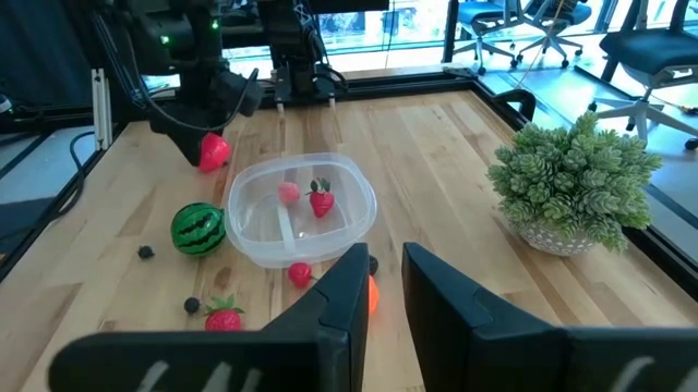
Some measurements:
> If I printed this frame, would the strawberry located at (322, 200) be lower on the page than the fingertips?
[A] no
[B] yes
A
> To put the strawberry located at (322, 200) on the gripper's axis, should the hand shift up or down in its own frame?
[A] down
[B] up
A
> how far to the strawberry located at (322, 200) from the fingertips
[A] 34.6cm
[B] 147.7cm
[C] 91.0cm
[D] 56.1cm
A
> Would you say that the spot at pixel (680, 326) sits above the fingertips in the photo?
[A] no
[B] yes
A
